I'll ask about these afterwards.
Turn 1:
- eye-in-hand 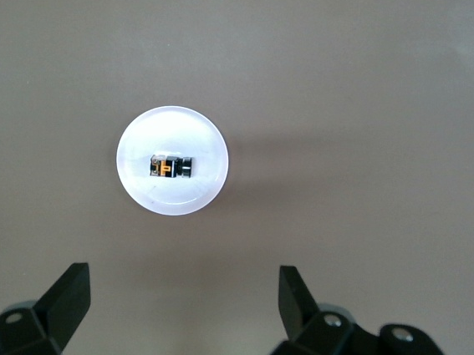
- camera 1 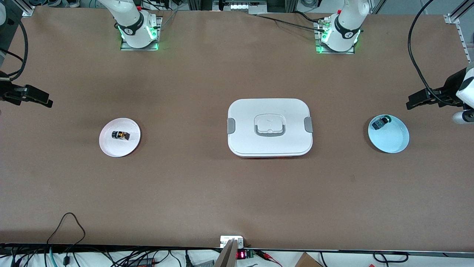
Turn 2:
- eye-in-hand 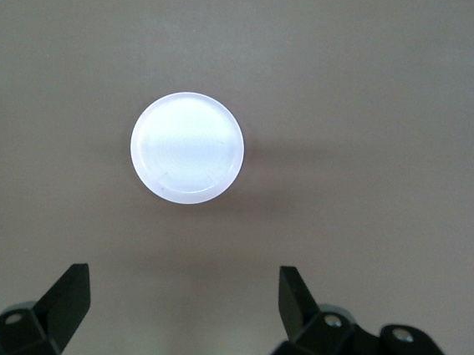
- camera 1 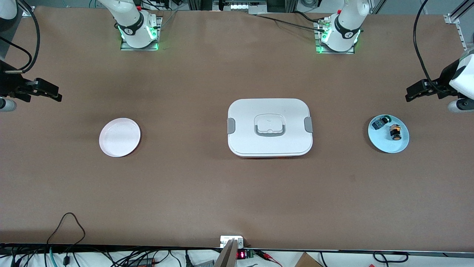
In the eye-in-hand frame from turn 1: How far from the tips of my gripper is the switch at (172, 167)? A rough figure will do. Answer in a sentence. From the fingertips, the distance to the switch at (172, 167) comes to 360 millimeters.
